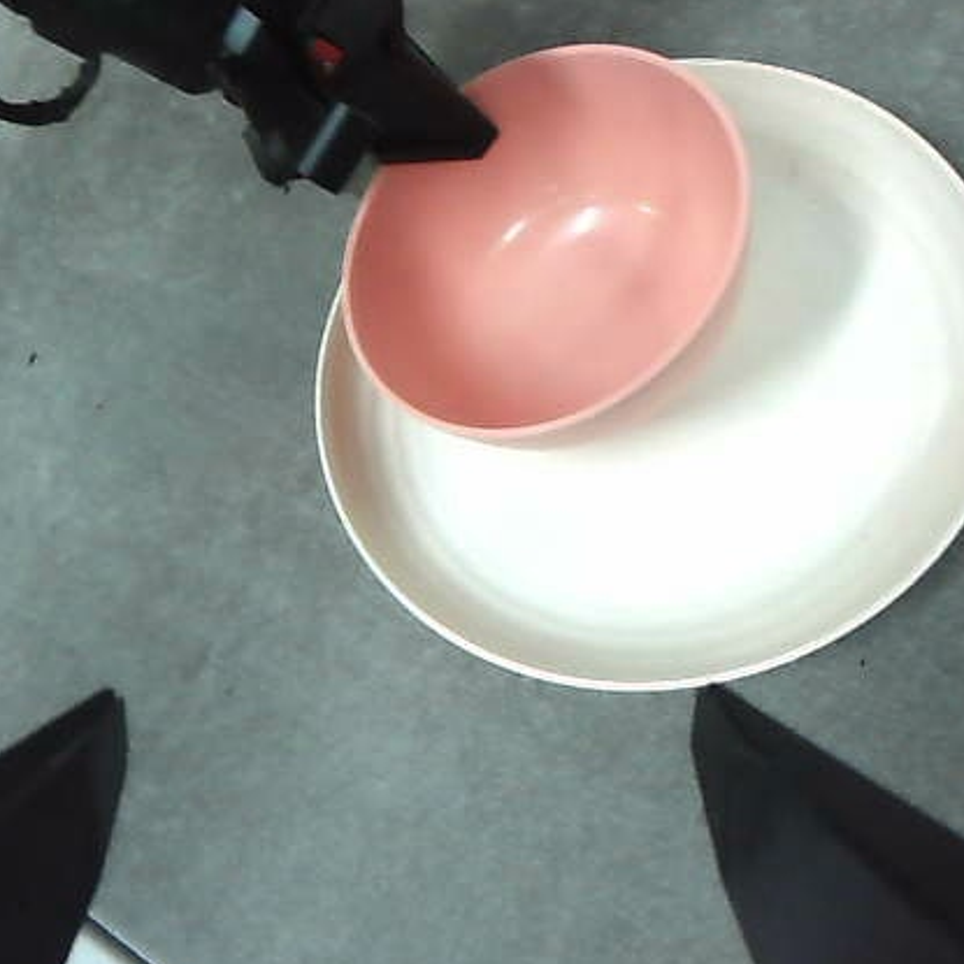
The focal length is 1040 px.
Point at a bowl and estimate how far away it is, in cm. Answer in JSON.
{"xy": [526, 282], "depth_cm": 33.8}
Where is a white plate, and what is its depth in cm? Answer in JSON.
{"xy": [711, 530], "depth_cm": 30.7}
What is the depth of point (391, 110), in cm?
29.5
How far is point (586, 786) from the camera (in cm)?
29.7
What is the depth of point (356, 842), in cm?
31.3
